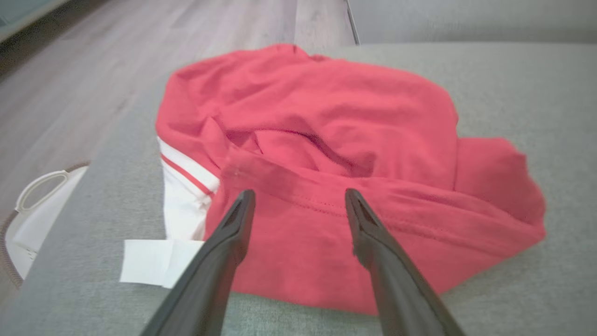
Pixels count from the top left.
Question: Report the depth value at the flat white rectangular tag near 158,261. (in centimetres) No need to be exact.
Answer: ~13 cm

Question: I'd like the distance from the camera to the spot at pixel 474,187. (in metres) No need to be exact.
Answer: ~0.11 m

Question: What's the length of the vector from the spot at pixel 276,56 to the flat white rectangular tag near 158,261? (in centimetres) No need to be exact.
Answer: ~20 cm

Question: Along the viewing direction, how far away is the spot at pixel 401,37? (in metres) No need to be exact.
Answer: ~0.50 m

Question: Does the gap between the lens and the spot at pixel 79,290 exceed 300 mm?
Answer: No

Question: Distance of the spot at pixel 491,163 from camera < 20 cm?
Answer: Yes

